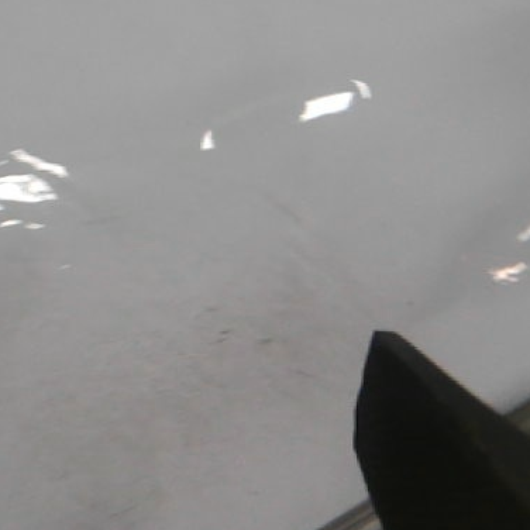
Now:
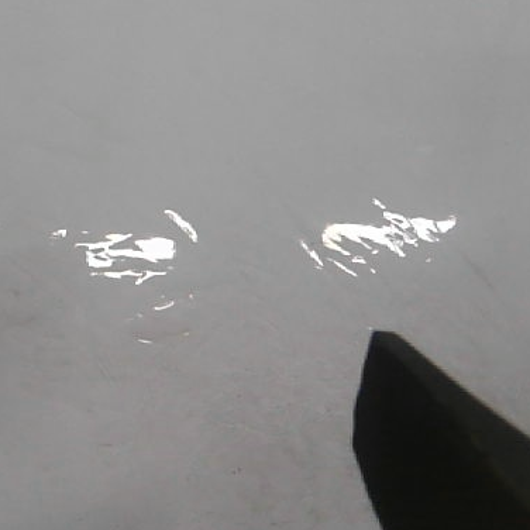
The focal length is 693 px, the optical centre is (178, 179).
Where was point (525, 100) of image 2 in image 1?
[308, 13]
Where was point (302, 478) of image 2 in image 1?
[130, 457]
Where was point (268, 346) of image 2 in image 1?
[68, 334]
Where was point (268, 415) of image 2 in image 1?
[81, 405]
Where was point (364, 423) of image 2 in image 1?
on the gripper
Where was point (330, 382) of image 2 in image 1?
[144, 354]
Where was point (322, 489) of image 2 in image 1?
[153, 462]
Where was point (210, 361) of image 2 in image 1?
[2, 368]
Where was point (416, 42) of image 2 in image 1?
out of view
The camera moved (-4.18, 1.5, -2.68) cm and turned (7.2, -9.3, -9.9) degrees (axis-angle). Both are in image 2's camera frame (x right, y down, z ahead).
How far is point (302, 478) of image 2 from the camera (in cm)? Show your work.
In image 1: (130, 457)
Lens distortion: small
With the camera's turn undone = (130, 457) rotated by (-7.2, 9.3, 9.9) degrees = (185, 559)
Disparity in x = 185 − 302 = -117 px
Pixels from centre = 185 − 178 = 7 px
Depth = (focal length × move right − pixels from centre × move ahead) / disparity = (693 × (-4.18) − 7 × (-2.68)) / (-117) = (-2896.74 − (-18.76)) / (-117) = -2877.98 / (-117) = 24.6 cm
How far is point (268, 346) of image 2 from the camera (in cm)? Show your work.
In image 1: (68, 334)
Lens distortion: small
With the camera's turn undone = (68, 334) rotated by (-7.2, 9.3, 9.9) degrees = (146, 413)
Disparity in x = 146 − 268 = -122 px
Pixels from centre = 146 − 178 = -32 px
Depth = (focal length × move right − pixels from centre × move ahead) / disparity = (693 × (-4.18) − (-32) × (-2.68)) / (-122) = (-2896.74 − 85.76) / (-122) = -2982.5 / (-122) = 24.4 cm
